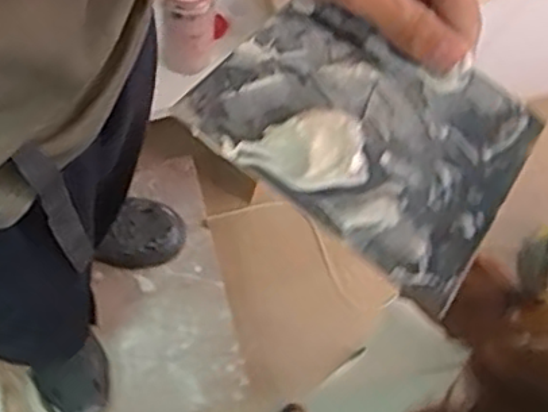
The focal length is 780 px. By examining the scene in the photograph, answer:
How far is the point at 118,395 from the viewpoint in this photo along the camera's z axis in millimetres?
1278

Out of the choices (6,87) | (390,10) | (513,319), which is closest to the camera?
(390,10)

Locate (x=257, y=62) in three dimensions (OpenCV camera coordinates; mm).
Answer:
(-8, -65, 353)

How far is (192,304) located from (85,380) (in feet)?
0.737

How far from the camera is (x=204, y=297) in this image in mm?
1338

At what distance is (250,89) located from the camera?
1.149 ft

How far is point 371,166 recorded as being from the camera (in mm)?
351

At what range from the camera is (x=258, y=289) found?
193.9cm

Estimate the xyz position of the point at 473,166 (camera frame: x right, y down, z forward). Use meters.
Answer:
(0.088, -0.017, 0.354)

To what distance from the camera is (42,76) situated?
1.395 feet

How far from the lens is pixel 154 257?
130.8 cm

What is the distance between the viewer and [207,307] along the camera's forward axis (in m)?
1.336

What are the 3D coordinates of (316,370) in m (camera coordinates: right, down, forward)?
(0.099, 0.387, 1.855)

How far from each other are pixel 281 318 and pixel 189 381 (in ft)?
2.075

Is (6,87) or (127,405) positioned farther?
(127,405)

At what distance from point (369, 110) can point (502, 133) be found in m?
0.060

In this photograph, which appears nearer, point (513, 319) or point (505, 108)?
point (505, 108)

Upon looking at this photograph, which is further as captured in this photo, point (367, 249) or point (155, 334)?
point (155, 334)

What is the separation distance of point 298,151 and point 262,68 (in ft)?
0.145

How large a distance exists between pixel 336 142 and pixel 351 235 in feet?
0.138

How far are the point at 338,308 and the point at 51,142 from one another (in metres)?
1.444

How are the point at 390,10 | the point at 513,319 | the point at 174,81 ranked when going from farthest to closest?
the point at 174,81 → the point at 513,319 → the point at 390,10

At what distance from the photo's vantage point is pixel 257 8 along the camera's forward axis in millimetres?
1273
